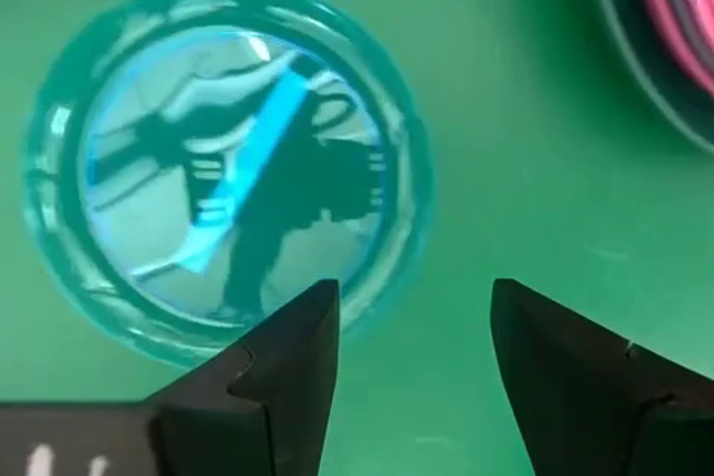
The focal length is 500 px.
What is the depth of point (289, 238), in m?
0.213
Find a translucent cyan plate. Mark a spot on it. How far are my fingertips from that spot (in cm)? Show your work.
Where the fingertips would meet: at (417, 310), depth ≈ 11.0 cm
Translucent cyan plate: at (230, 175), depth ≈ 20.2 cm
Forward = object depth − fingertip depth = 20.2 − 11.0 = 9.2 cm
Right of the fingertips ≈ -6.8 cm
Down from the fingertips ≈ -3.9 cm
Total distance = √(forward² + right² + down²) = √(9.2² + (-6.8)² + (-3.9)²) = 12.1 cm
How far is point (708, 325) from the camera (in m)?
0.263
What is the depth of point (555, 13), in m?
0.214
